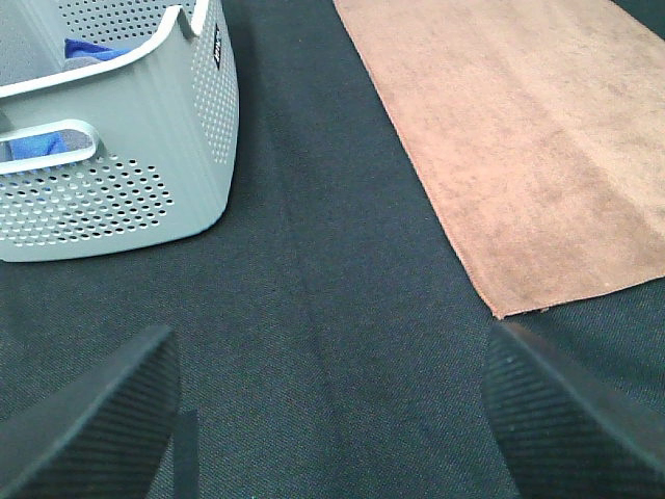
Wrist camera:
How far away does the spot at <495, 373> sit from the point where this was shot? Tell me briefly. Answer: It's roughly 11.4 centimetres from the lens.
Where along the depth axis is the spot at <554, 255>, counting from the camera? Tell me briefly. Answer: It's about 42.3 centimetres away.
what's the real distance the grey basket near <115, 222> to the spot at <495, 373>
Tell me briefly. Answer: Close to 38.6 centimetres.
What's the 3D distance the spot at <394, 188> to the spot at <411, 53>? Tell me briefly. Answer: I get 23.0 centimetres.
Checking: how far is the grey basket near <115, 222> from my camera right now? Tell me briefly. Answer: Estimated at 43.2 centimetres.
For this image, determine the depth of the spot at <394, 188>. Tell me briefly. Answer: It's roughly 48.8 centimetres from the lens.
